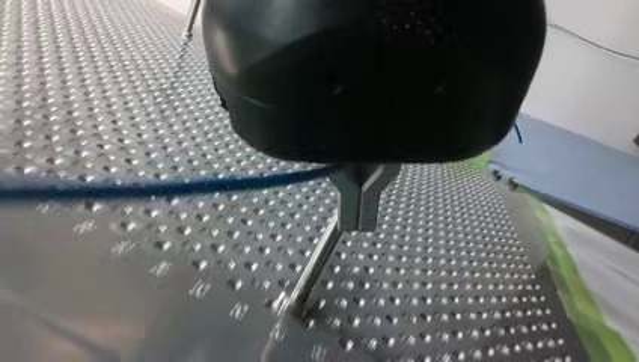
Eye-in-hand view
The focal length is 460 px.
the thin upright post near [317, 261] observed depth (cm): 21
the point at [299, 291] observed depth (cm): 22
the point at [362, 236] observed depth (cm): 33
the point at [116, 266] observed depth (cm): 20
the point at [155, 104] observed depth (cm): 38
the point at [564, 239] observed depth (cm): 59
